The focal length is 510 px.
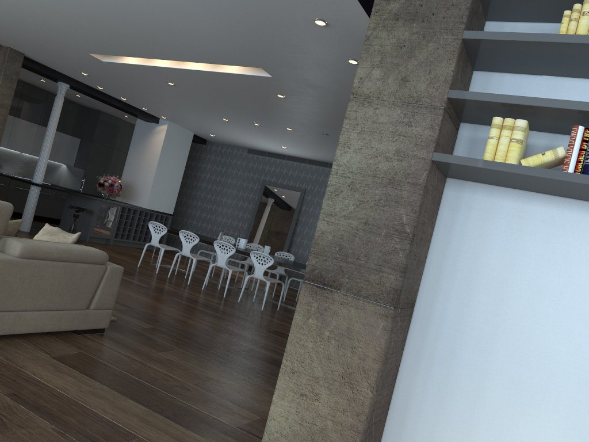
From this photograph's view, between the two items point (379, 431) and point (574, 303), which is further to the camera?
point (379, 431)

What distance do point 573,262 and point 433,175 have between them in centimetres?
80

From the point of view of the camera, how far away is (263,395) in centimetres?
381

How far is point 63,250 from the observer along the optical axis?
151 inches

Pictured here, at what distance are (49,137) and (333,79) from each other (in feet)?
21.1

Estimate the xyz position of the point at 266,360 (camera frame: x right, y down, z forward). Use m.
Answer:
(-0.26, 1.32, 4.83)

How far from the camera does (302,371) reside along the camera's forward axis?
2.62 m

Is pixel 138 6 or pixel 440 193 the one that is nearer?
pixel 440 193

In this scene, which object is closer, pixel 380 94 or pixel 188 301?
pixel 380 94

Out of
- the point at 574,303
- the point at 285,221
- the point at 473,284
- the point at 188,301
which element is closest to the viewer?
the point at 574,303

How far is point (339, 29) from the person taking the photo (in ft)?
14.2

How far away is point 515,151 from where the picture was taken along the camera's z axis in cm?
235

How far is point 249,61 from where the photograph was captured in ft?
19.1

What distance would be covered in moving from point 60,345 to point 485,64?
3433 millimetres

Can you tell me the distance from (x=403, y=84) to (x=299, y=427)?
5.96ft

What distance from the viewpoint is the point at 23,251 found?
11.6 ft

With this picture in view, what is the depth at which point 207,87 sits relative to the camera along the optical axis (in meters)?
7.52

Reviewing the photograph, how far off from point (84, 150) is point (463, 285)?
39.3 ft

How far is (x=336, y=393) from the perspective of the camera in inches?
99.3

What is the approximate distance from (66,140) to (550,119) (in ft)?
40.2

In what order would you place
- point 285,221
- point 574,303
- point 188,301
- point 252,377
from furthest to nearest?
point 285,221 → point 188,301 → point 252,377 → point 574,303

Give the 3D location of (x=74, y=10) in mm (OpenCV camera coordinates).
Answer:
(-2415, -2308, 5599)

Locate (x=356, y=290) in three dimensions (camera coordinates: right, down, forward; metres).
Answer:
(0.31, 0.35, 2.55)
